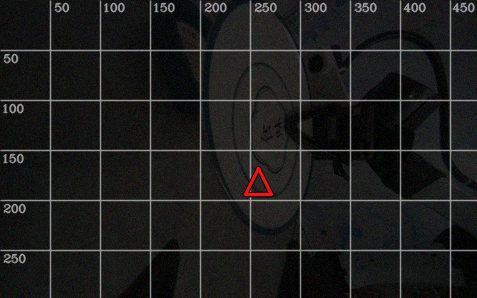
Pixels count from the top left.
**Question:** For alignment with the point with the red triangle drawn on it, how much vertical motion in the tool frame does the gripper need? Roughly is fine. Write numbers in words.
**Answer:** one millimetre up

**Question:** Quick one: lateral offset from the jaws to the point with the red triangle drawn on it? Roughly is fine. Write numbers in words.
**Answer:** twenty millimetres right

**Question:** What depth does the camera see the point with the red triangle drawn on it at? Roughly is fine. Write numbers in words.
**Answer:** one hundred forty-five millimetres

